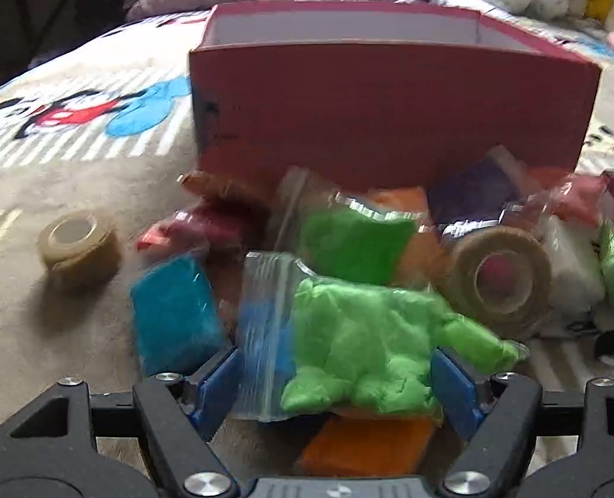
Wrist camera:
- Am I right that the teal bag at x=174, y=313 is closer to the camera than the red open box at x=389, y=115, or not? Reply YES or NO.
- YES
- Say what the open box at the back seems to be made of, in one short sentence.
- It seems to be made of cardboard.
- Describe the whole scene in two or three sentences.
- A pile of clear plastic packets holding brightly colored, clay-like material sits in front of an open pinkish-red box on a patterned cloth. Two tan rolls of tape lie among and beside the packets. A black gripper with blue pads reaches in from the bottom of the view.
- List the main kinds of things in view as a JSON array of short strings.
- ["open box", "packets of colorful soft material", "tan tape rolls", "patterned fabric", "gripper jaws"]
